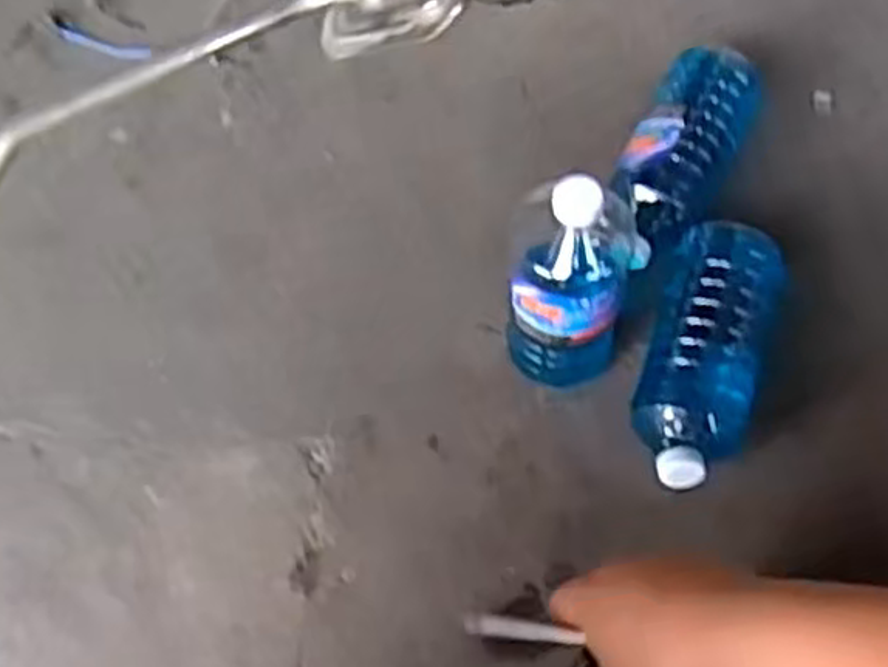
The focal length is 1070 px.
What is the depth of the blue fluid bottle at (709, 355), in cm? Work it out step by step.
Edges: (741, 222), (665, 488)
Real span ≈ 23.9 cm
Span in pixels = √((741 − 665)² + (488 − 222)²) = 277 px
Distance = focal length × real span / span in pixels = 1070 × 23.9 / 277 = 92.3 cm
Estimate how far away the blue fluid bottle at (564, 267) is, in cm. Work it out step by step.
Edges: (589, 174), (553, 386)
Real span ≈ 18.0 cm
Span in pixels = √((589 − 553)² + (386 − 174)²) = 215 px
Distance = focal length × real span / span in pixels = 1070 × 18.0 / 215 = 89.6 cm
